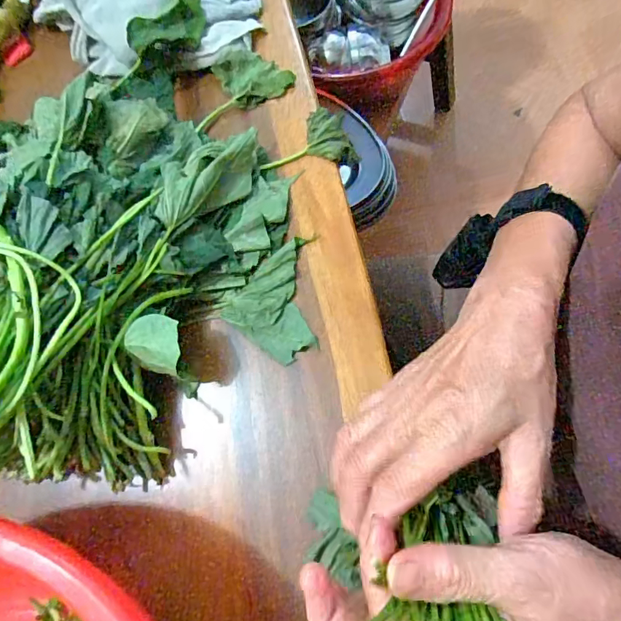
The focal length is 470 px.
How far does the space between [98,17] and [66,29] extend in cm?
7.6

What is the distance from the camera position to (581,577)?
0.207 m

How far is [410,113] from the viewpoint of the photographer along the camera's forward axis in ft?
3.929

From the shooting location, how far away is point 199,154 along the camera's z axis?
0.375 m

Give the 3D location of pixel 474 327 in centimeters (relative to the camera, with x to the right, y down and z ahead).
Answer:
(9.3, 0.8, 26.5)

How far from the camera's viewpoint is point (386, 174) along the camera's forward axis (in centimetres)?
59.9

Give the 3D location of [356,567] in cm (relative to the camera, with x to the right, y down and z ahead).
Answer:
(2.9, 16.0, 31.3)

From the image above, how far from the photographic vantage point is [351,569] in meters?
0.313

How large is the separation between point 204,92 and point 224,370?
0.279m

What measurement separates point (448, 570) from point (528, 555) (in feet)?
0.124

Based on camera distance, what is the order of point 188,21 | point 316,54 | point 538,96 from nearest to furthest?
1. point 188,21
2. point 316,54
3. point 538,96

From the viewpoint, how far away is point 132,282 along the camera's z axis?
12.82 inches

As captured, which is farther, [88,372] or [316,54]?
[316,54]

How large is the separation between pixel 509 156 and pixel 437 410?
114.0 centimetres

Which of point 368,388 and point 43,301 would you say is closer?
point 43,301

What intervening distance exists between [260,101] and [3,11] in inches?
11.78

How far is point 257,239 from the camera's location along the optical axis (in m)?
0.380

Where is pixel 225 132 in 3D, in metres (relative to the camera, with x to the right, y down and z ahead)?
(-0.080, -0.169, 0.426)

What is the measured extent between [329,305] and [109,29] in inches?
13.39

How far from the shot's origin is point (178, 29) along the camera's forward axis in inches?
16.43

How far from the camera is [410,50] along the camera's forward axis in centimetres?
61.1

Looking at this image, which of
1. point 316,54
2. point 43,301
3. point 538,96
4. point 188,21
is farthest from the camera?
point 538,96
